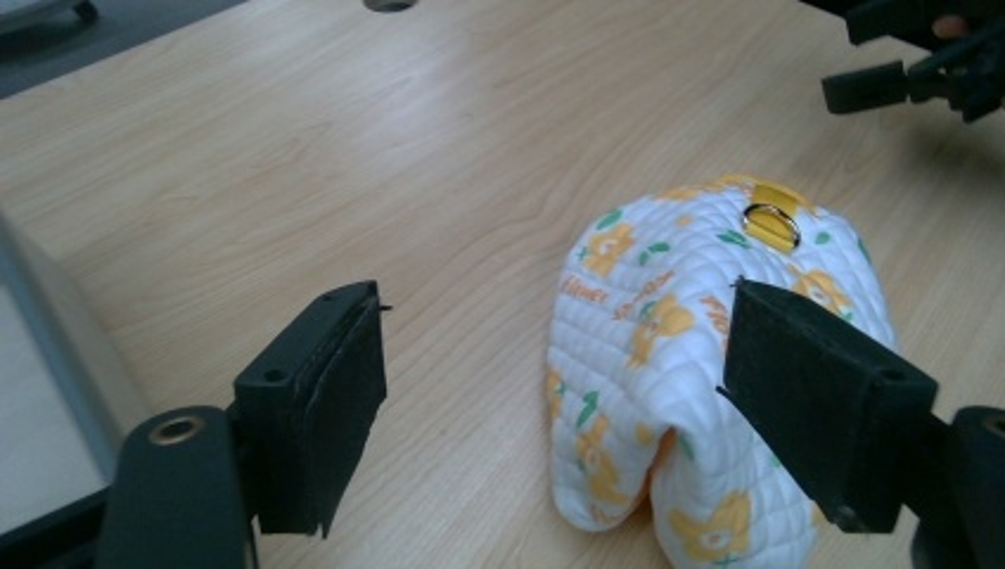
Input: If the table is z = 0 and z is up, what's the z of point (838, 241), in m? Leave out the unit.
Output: 0.058
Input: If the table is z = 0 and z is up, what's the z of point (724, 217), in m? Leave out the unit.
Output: 0.065
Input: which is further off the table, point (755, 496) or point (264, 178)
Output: point (755, 496)
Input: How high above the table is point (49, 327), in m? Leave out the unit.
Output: 0.083
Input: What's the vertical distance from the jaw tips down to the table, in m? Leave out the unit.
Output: 0.130
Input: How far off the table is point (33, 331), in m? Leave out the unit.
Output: 0.083
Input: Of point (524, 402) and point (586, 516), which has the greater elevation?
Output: point (586, 516)
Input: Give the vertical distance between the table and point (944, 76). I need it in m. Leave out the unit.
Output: 0.071
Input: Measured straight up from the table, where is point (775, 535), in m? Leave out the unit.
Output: 0.046
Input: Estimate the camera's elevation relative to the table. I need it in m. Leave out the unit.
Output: 0.227
